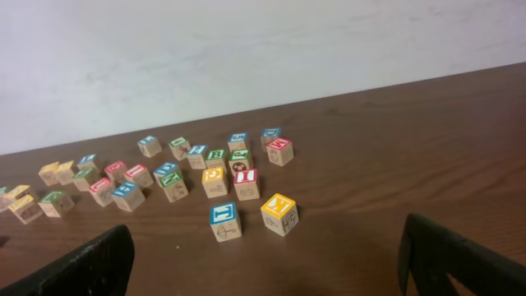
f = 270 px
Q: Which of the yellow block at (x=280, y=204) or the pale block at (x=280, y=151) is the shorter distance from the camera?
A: The yellow block.
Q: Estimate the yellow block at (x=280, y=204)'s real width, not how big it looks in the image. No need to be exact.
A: 0.03m.
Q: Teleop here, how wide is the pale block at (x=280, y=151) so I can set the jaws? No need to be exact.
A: 0.04m.
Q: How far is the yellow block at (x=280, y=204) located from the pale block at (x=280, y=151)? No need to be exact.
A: 0.11m.
